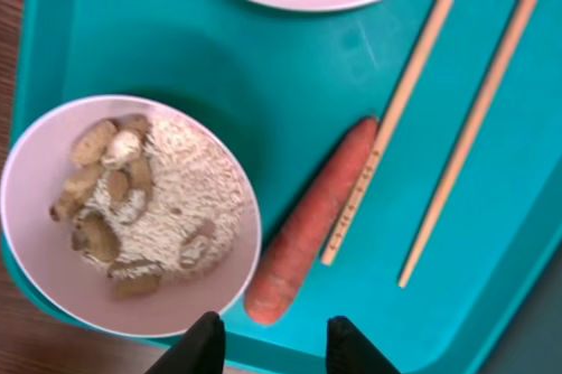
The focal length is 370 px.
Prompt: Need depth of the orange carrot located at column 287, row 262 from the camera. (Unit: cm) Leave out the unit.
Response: 19.6

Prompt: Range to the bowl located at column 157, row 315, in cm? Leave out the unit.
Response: 19.3

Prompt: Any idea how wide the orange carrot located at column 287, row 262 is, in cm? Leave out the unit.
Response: 2.1

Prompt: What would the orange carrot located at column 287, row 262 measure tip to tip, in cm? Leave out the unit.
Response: 12.5

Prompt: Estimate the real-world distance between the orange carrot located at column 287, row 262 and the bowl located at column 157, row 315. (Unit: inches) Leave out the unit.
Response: 2.9

